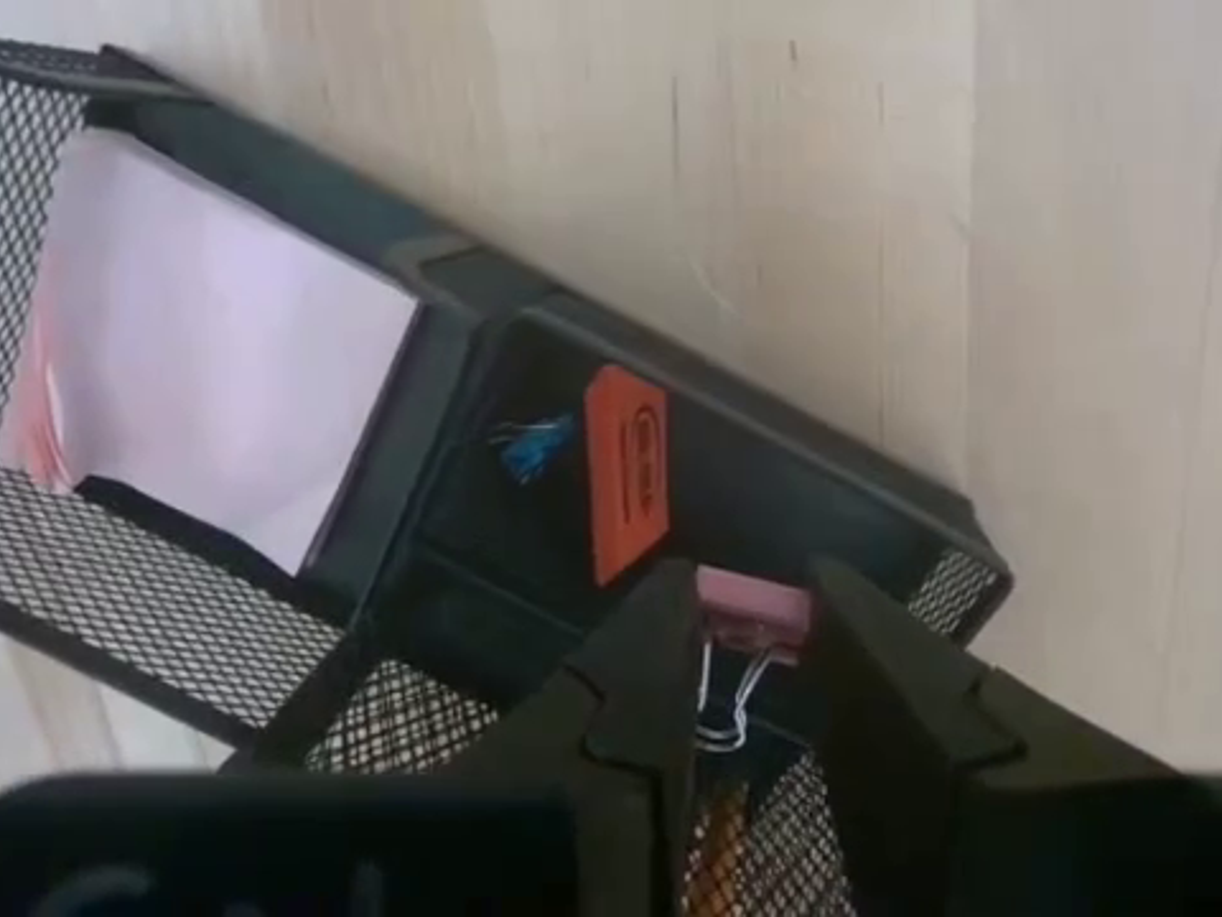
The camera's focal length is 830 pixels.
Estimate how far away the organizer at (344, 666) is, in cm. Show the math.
True span ~ 11.5 cm
Edge pixels: (218, 736), (479, 246)
Span in pixels = sqrt((479 - 218)**2 + (736 - 246)**2) = 555 px
Distance = focal length * true span / span in pixels = 830 * 11.5 / 555 = 17.2 cm
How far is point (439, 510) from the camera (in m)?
0.20
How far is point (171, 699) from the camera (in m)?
0.17
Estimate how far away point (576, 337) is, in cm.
15.4
